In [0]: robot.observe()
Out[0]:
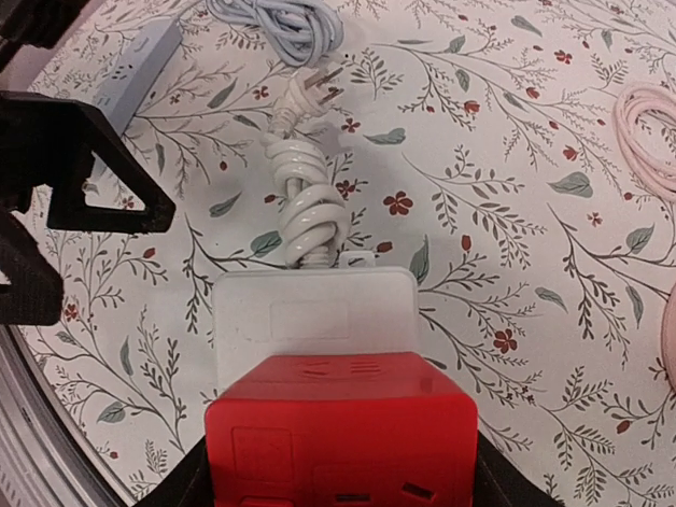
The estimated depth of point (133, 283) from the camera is 0.241m.
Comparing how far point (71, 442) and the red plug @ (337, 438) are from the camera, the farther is point (71, 442).
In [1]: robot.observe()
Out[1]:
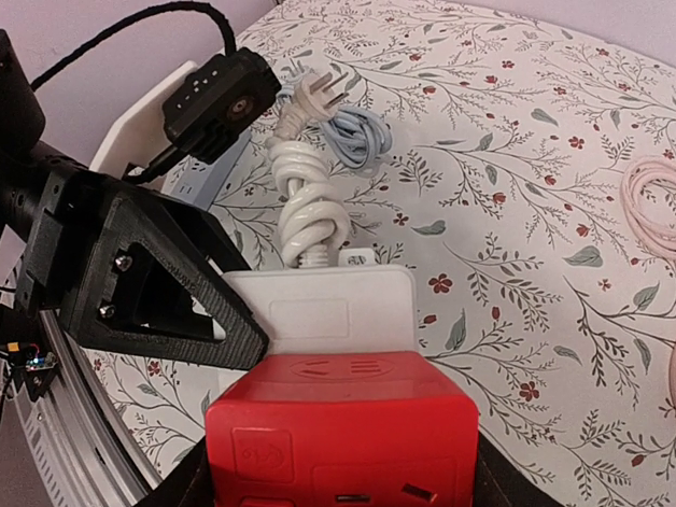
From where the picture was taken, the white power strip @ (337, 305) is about 0.133m away.
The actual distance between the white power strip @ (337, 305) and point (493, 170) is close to 0.240m.
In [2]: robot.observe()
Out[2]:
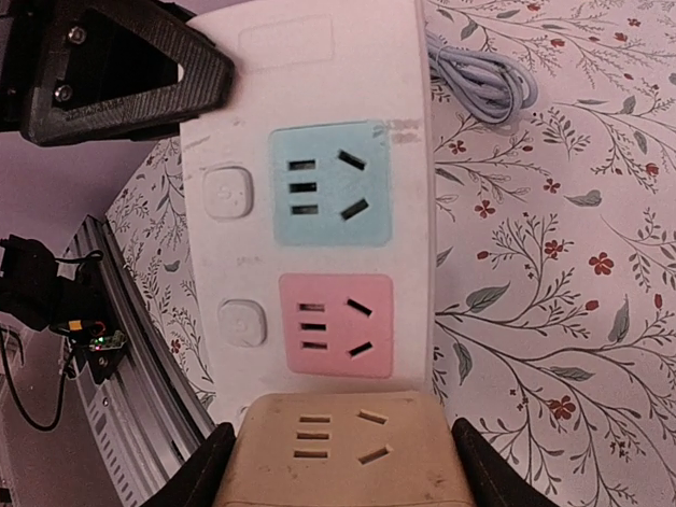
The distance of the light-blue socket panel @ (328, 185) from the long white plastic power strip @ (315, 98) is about 0.024m.
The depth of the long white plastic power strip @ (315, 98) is 0.094m.
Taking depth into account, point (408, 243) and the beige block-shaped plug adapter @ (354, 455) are 0.055m apart.
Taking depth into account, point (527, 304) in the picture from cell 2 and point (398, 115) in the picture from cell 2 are 0.175m apart.
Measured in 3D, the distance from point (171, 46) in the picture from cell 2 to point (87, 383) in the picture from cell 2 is 0.443m.
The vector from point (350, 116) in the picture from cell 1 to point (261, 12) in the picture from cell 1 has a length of 0.541m.
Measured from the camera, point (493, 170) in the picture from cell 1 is 0.304m away.
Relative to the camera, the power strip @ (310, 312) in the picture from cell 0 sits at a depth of 0.136m.
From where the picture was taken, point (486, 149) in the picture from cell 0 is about 0.223m away.
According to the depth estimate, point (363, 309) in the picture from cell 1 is 0.133m from the camera.
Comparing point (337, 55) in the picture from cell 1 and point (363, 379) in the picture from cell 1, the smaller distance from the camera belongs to point (363, 379) in the picture from cell 1.
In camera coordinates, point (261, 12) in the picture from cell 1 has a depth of 0.663m.
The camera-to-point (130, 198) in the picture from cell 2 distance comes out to 0.475m.
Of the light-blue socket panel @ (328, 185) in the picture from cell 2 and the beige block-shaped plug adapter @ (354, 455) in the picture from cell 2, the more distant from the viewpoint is the light-blue socket panel.
